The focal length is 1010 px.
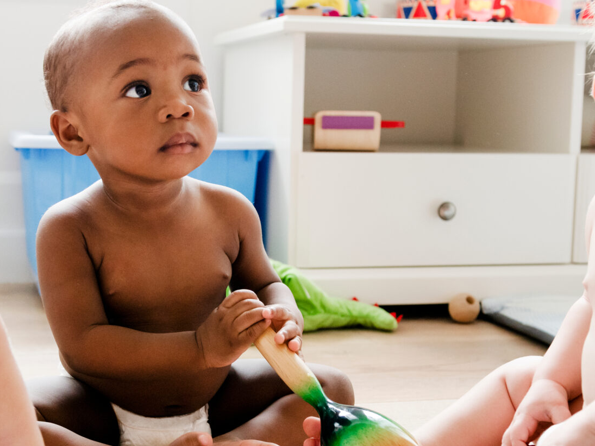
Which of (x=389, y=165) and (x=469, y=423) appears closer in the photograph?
(x=469, y=423)

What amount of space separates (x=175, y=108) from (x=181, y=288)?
18 centimetres

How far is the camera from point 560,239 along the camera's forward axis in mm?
1813

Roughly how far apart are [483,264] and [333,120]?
367 mm

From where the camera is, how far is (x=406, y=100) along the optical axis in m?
2.20

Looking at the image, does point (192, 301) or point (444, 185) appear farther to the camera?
point (444, 185)

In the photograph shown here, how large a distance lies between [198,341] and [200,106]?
0.69 ft

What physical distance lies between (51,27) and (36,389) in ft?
3.99

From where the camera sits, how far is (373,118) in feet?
5.70

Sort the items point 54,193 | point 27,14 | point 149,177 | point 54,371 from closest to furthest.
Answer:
point 149,177, point 54,371, point 54,193, point 27,14

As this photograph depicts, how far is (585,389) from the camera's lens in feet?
2.66

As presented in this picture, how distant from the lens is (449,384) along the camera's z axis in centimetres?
127

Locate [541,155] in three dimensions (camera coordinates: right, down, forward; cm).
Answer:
(42, -11, 178)

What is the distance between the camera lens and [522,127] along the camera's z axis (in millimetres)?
1938

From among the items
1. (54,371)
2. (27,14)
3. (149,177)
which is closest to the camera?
(149,177)

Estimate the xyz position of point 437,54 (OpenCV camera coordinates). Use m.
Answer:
(0.30, -0.36, 2.20)

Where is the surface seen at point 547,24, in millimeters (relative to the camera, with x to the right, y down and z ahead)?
(459, -365, 1909)

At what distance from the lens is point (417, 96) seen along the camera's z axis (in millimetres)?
2208

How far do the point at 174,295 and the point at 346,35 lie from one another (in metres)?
0.86

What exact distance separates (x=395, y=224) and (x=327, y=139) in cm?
18

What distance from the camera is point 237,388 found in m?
1.01

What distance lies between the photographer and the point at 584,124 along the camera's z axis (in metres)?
2.10
